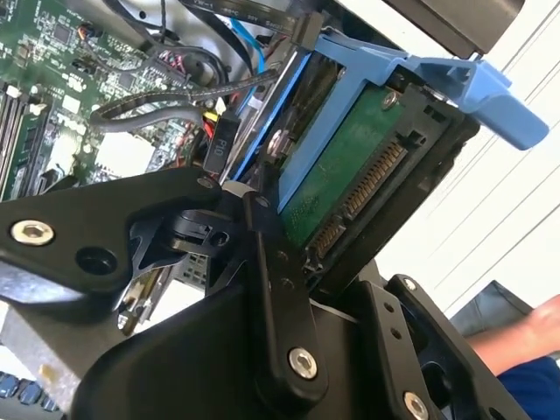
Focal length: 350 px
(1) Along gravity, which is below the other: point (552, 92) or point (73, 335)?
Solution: point (552, 92)
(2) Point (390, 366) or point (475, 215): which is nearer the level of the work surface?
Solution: point (475, 215)
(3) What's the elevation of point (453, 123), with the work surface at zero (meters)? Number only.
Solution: 0.249
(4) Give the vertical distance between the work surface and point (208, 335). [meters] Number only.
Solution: 0.283
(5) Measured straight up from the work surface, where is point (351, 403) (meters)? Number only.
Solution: 0.287
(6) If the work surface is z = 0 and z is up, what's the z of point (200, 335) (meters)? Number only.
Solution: 0.283
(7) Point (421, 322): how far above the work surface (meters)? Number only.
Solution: 0.253
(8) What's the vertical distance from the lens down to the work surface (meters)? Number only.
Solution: 0.333
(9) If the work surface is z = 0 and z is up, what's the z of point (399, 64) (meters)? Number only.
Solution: 0.222
